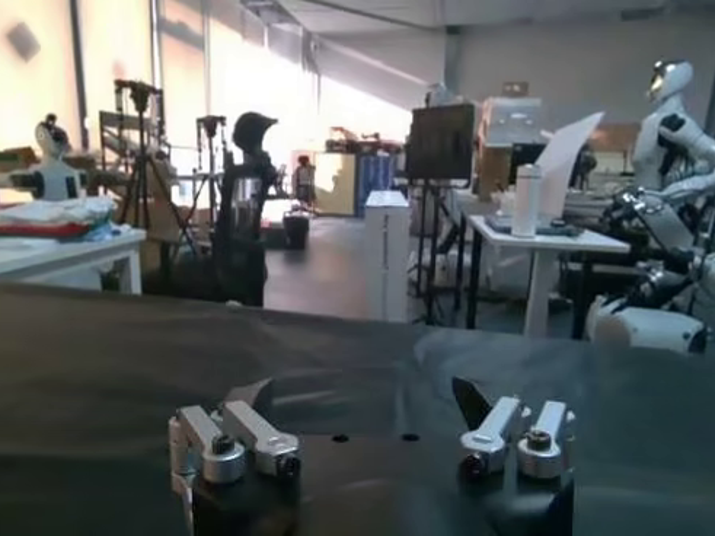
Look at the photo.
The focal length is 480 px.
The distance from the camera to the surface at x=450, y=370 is 19.5 inches.
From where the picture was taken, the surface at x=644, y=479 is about 13.3 inches away.
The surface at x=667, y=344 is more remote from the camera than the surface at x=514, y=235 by 41.7 inches.
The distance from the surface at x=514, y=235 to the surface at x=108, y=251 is 43.1 inches.
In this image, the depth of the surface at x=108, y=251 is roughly 47.0 inches.
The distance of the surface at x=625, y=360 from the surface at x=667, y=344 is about 89.9 inches.
